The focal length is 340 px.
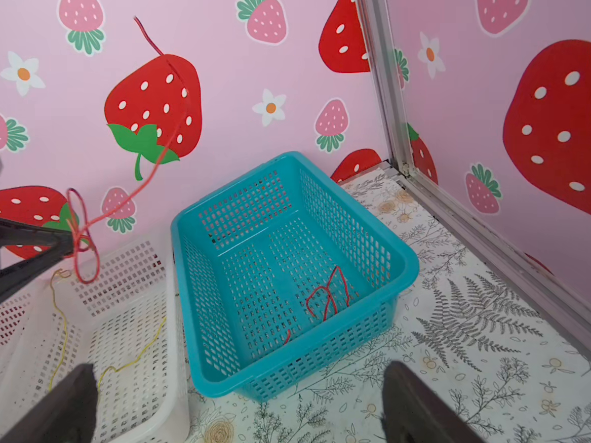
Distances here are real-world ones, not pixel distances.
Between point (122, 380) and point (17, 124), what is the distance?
0.431 meters

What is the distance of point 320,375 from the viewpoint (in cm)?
43.1

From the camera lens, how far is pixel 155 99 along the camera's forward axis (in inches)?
21.34

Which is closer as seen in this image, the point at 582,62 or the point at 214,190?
the point at 582,62

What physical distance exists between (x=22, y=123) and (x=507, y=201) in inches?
29.22

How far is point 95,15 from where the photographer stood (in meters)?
0.453

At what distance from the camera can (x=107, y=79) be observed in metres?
0.504

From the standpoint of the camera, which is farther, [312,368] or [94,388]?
[312,368]

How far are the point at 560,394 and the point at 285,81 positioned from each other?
50.6 centimetres

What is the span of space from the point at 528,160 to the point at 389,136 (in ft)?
0.962

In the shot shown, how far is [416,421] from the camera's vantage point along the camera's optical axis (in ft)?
0.285

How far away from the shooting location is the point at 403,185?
0.654 m

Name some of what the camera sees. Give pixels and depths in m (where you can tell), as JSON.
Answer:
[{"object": "blue basket", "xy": [289, 380], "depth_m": 0.412}, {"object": "looped red cable", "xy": [83, 241]}, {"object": "yellow cable", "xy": [127, 365]}]

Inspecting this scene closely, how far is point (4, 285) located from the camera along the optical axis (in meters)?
0.235

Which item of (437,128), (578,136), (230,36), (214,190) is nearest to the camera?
(578,136)

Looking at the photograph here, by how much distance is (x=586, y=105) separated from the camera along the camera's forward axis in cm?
32.2

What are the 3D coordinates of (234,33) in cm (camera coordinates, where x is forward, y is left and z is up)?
(52.5, 10.1, 29.1)

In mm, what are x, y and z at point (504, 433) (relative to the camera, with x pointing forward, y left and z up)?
(354, -179, -173)
